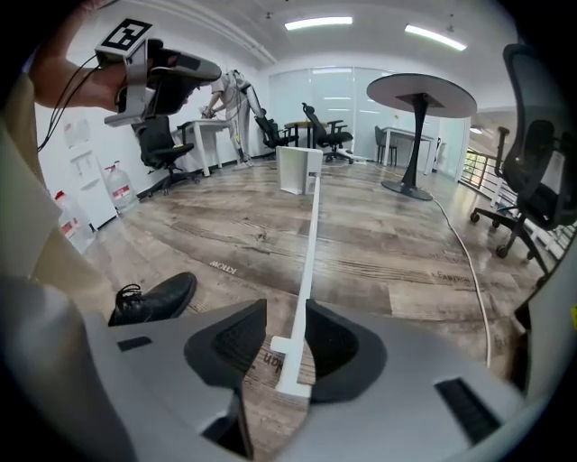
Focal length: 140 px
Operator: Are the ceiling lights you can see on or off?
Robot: They are on
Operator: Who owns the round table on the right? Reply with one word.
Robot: Unknown
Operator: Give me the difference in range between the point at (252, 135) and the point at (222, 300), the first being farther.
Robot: 273.2 cm
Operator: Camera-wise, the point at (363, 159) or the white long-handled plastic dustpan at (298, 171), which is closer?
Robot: The white long-handled plastic dustpan at (298, 171)
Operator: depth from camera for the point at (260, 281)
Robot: 28.8 cm
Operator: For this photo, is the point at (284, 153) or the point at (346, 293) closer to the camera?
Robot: The point at (346, 293)
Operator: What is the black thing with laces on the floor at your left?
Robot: It is a black lace-up shoe on someone's foot.
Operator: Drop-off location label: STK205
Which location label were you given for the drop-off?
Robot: Location STK205
